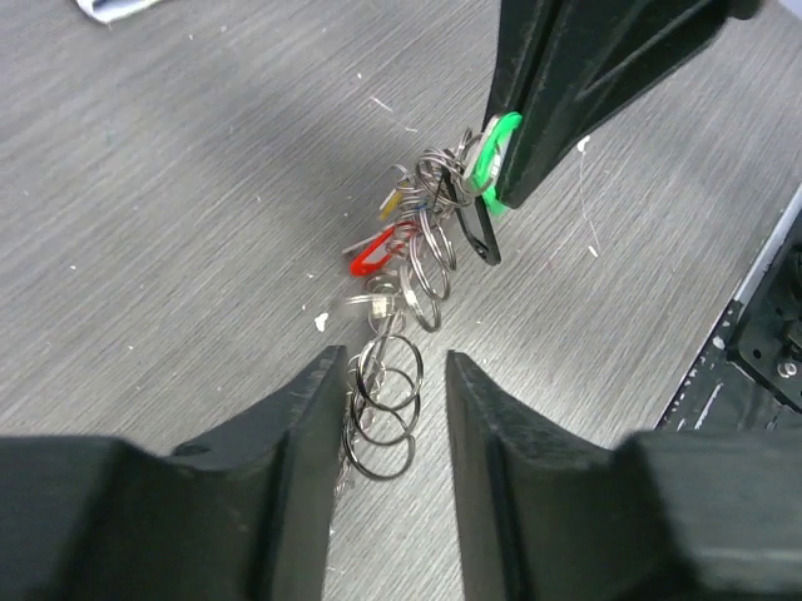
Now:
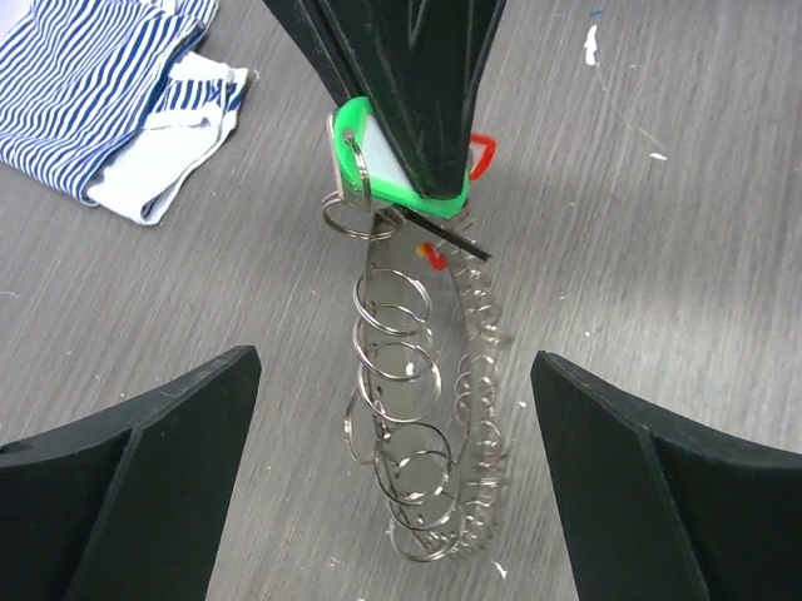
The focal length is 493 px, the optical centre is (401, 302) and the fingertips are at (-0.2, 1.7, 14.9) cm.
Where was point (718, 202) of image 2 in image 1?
[615, 308]
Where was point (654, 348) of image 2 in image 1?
[527, 396]
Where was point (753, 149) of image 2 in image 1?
[651, 284]
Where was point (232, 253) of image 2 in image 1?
[185, 110]
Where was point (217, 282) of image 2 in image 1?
[153, 129]
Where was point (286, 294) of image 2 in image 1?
[228, 185]
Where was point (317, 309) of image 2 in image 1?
[255, 218]
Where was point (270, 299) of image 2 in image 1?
[207, 180]
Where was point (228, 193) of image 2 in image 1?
[208, 47]
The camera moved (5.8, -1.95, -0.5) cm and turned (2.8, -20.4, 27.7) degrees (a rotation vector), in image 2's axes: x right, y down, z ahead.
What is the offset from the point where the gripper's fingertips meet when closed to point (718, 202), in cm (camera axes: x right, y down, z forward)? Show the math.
Same point in image 1: (615, 308)
Lens distortion: small
Without the rotation = (615, 308) rotated by (-2.8, 20.4, -27.7) degrees = (841, 161)
Parallax in x = 841 - 718 = 123 px
Pixels from centre = 841 - 401 = 440 px
Depth = (focal length * move right - pixels from centre * move ahead) / parallax = (493 * 5.8 - 440 * (-0.5)) / 123 = (2859.4 - (-220)) / 123 = 3079.4 / 123 = 25.0 cm
Right of the camera ≈ 16.3 cm
Down from the camera ≈ -5.2 cm
Offset = (right, down, depth) - fingertips = (16.3, -5.2, 25.0) - (-0.2, 1.7, 14.9) = (16.5, -6.9, 10.1) cm
Would the fingertips close on that exact spot? no
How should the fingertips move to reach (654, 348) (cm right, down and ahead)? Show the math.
Same point in image 1: (527, 396)
Lens distortion: small
Without the rotation = (527, 396) rotated by (-2.8, 20.4, -27.7) degrees = (783, 310)
Parallax in x = 783 - 654 = 129 px
Pixels from centre = 783 - 401 = 382 px
Depth = (focal length * move right - pixels from centre * move ahead) / parallax = (493 * 5.8 - 382 * (-0.5)) / 129 = (2859.4 - (-191)) / 129 = 3050.4 / 129 = 23.6 cm
Right of the camera = (x - centre x) * depth / focal length = (654 - 401) * 23.6 / 493 = 12.1 cm
Down from the camera = (y - centre y) * depth / focal length = (348 - 302) * 23.6 / 493 = 2.2 cm
Offset = (right, down, depth) - fingertips = (12.1, 2.2, 23.6) - (-0.2, 1.7, 14.9) = (12.3, 0.5, 8.7) cm
Would the fingertips close on that exact spot? no
